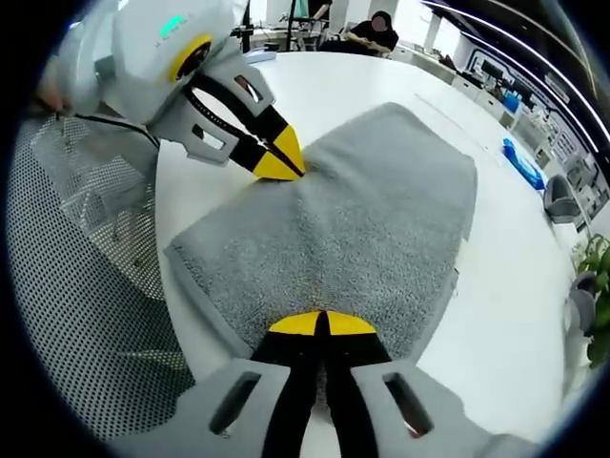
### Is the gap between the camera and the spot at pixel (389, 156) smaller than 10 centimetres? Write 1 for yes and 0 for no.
0

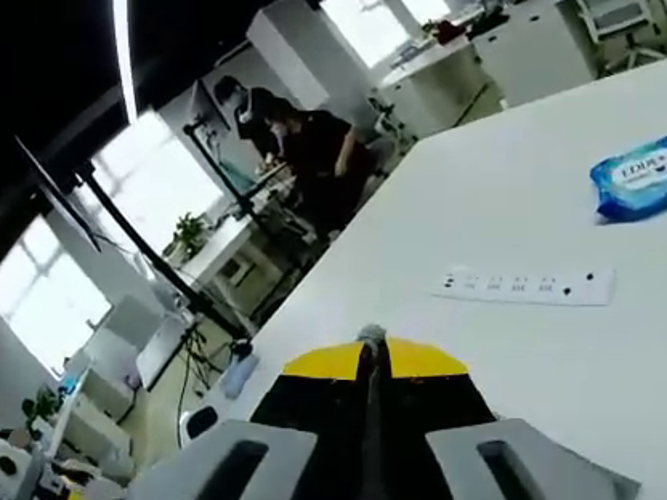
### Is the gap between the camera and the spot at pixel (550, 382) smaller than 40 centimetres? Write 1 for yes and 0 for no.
1

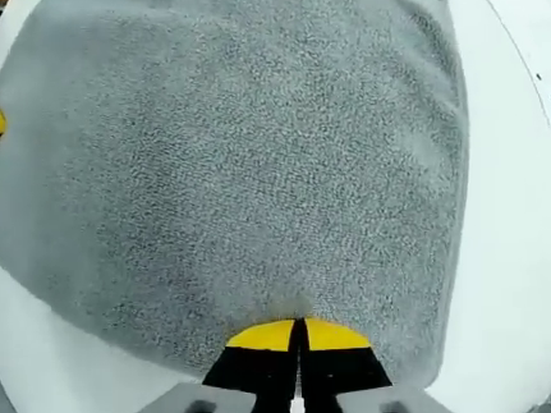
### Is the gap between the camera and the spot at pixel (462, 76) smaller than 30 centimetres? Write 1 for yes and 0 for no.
1

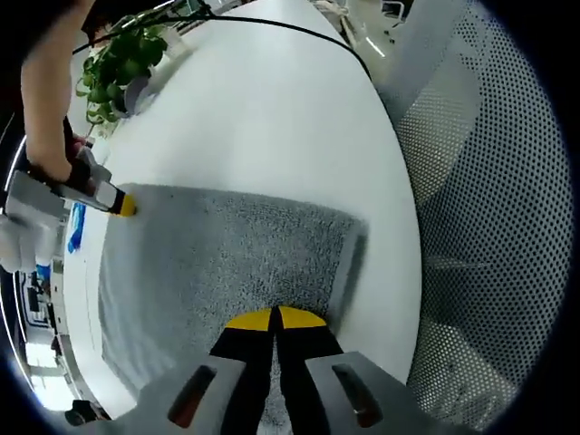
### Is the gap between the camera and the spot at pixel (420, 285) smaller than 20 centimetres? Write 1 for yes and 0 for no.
1

